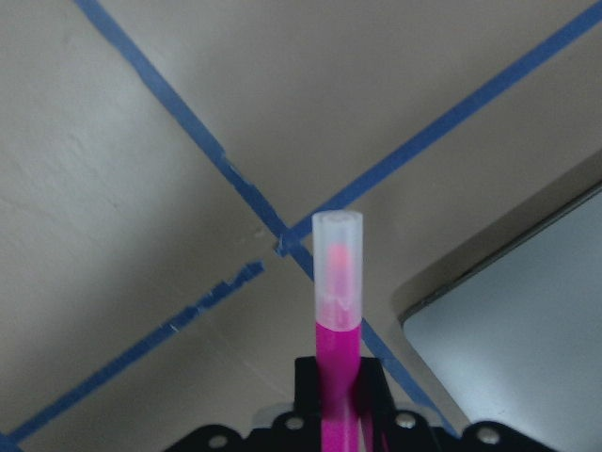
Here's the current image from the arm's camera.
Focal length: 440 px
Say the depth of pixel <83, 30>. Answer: Pixel <83, 30> sits about 8.8 inches away.
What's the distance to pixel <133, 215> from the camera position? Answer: Its depth is about 9.9 inches.
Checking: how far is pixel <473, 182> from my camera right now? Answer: 9.9 inches, roughly.
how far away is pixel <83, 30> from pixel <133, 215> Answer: The distance is about 3.9 inches.
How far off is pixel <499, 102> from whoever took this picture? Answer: The camera is 9.5 inches from pixel <499, 102>.
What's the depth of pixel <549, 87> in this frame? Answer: I'd estimate 9.4 inches.
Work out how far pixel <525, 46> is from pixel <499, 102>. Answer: Around 1.2 inches.
